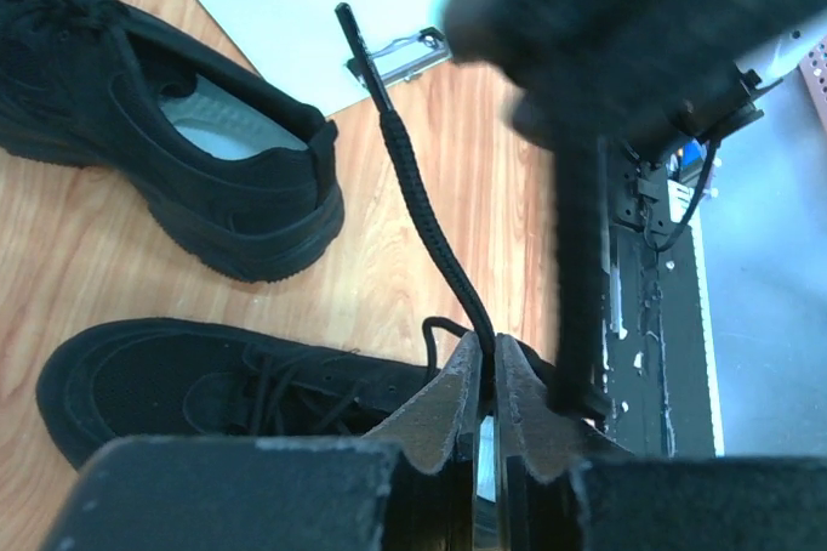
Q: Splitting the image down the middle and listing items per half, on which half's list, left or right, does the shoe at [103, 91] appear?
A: left
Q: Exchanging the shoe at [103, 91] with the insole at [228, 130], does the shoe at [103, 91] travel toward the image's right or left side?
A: right
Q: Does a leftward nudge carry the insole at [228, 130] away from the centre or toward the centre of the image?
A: away from the centre
